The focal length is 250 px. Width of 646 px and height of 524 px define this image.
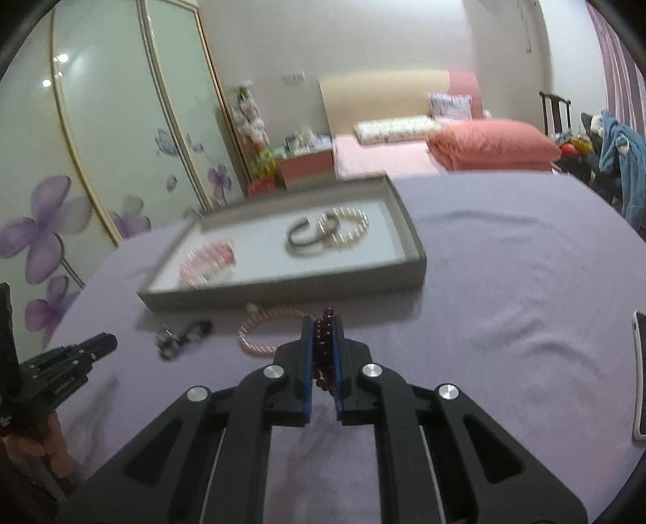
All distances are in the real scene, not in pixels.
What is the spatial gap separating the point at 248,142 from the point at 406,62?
1577 mm

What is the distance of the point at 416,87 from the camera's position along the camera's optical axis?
1605mm

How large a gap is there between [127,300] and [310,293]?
12.15 inches

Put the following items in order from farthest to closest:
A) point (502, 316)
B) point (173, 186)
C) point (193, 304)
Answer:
point (173, 186) > point (193, 304) > point (502, 316)

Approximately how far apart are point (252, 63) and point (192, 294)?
228.3cm

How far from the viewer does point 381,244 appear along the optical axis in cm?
26.6

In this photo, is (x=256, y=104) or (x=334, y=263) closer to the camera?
(x=334, y=263)

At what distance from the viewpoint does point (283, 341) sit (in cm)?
19.7

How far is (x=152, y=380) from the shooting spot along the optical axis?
0.593ft

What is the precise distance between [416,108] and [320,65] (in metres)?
0.89

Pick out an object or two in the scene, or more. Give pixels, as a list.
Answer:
- phone [640, 375]
- pearl bracelet [349, 230]
- dark red bead bracelet [323, 355]

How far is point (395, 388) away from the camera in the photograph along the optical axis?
2.54 inches

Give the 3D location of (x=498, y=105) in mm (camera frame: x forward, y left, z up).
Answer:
(1583, -1727, 1545)

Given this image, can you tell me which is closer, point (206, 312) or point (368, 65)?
point (206, 312)

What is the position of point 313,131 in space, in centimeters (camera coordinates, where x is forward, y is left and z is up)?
(199.1, 7.4, 117.6)

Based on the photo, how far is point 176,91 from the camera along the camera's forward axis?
3.757 feet

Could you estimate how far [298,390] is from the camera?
0.07 meters

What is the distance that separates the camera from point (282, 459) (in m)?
0.12
